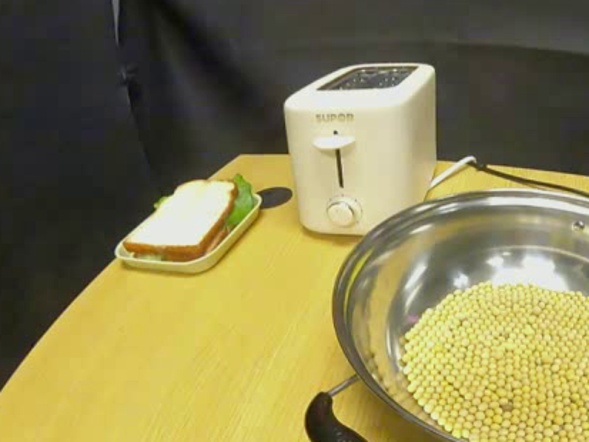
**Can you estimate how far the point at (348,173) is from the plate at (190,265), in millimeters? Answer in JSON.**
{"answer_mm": 186}

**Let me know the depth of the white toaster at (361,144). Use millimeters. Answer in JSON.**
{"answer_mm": 402}

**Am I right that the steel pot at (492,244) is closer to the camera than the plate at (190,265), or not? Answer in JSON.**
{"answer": true}

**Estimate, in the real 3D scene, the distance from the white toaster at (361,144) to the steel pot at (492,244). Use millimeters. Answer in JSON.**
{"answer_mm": 153}

